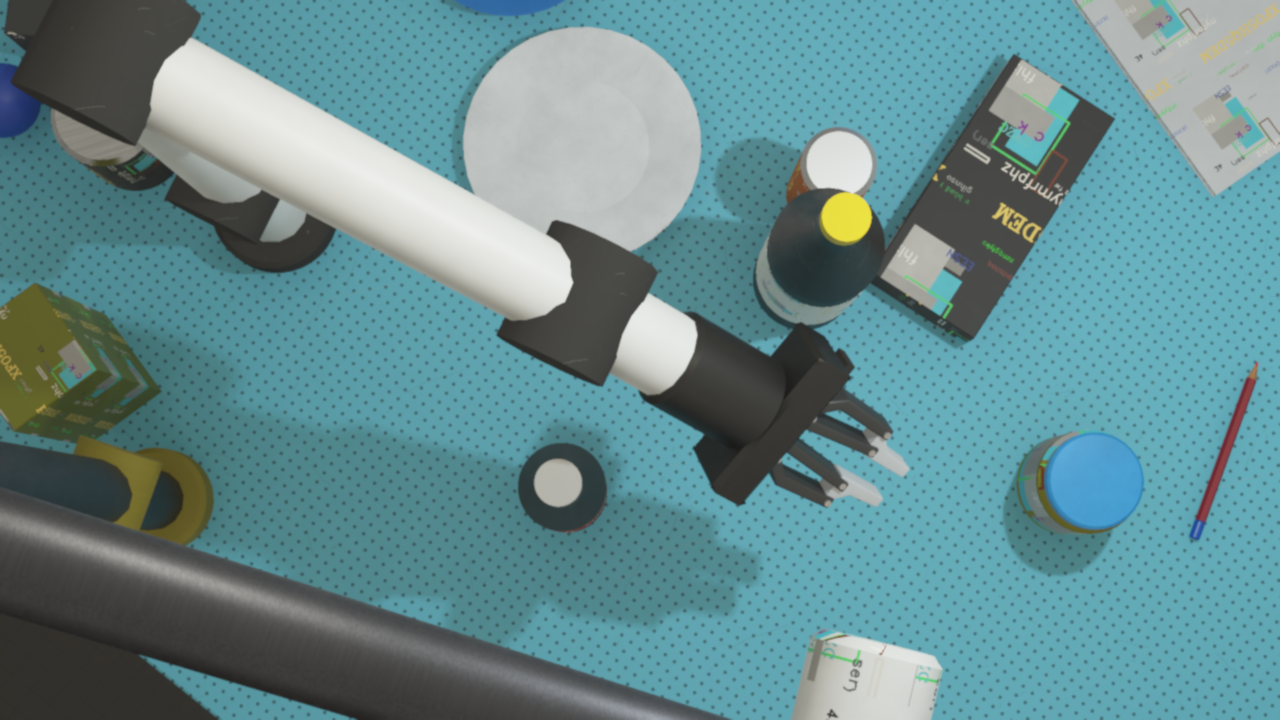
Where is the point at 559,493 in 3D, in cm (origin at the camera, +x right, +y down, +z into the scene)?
(-5.1, 8.4, 133.0)

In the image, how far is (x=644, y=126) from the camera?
1.582 m

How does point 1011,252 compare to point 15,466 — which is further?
point 1011,252

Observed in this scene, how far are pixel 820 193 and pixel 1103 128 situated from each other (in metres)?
0.284

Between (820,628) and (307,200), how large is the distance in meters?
0.607

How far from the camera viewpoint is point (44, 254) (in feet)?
5.159

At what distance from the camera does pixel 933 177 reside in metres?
1.542

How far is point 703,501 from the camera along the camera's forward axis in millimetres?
1561

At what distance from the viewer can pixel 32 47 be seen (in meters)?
1.046

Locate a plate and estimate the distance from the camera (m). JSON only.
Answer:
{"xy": [584, 135], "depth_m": 1.580}

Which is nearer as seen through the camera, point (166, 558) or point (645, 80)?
point (166, 558)

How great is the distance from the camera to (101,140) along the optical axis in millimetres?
1469

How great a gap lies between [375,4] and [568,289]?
492mm

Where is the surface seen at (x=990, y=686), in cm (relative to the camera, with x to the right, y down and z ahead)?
(25.9, 24.1, 155.1)

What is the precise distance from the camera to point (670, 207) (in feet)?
5.139

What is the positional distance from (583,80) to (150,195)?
336 millimetres

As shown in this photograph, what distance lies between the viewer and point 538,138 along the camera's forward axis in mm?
1580

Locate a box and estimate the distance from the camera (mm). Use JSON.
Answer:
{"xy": [66, 368], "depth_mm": 1371}

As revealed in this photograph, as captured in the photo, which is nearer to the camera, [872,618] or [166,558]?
[166,558]
